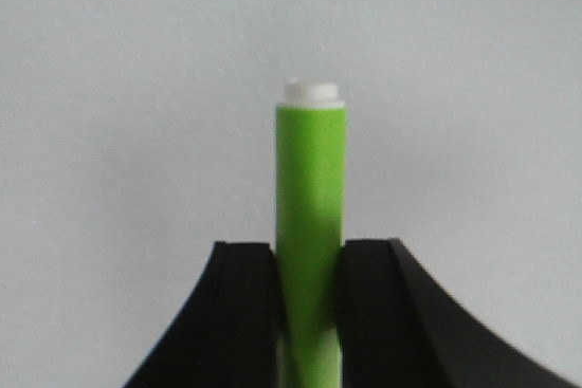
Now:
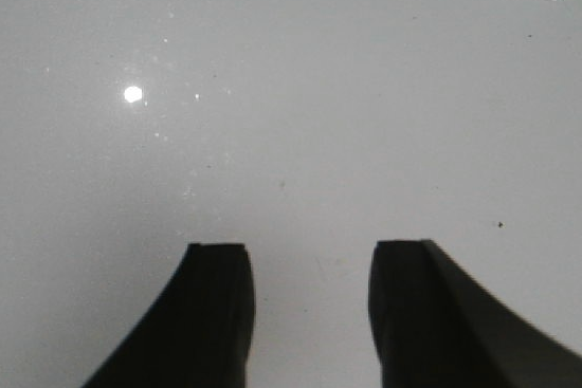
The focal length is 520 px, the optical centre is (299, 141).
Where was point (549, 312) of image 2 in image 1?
out of view
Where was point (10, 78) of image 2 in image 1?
[47, 336]
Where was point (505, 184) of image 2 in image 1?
out of view
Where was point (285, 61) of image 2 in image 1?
[561, 330]
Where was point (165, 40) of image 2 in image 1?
hidden
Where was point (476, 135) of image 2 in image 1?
out of view
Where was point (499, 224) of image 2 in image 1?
out of view
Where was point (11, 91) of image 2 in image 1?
[50, 365]
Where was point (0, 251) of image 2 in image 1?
out of view
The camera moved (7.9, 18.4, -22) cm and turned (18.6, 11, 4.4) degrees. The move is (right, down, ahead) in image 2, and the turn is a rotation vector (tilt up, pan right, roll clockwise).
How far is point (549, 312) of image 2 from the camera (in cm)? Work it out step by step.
Same point in image 1: out of view, so can't triangulate
Depth ≈ 33.1 cm
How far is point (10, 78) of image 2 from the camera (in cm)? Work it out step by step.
Same point in image 1: (47, 336)
Lens distortion: small
Without the rotation = (47, 336) rotated by (-18.6, -11, -4.4) degrees = (-143, 648)
Parallax in y = 648 − 78 = 570 px
Pixels from centre = 648 − 141 = 507 px
Depth = (focal length × move down − pixels from centre × move ahead) ÷ parallax = (520 × 18.4 − 507 × (-22)) ÷ 570 = (9568 − (-11154)) ÷ 570 = 20722 ÷ 570 = 36.4 cm
